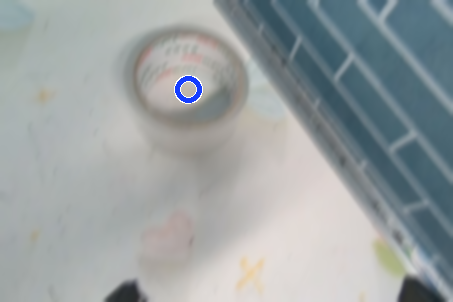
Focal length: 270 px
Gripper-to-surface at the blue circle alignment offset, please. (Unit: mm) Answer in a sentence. You'd go 73 millimetres to the left and 10 millimetres up.
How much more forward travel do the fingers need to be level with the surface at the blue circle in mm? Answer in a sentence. It's 187 millimetres.
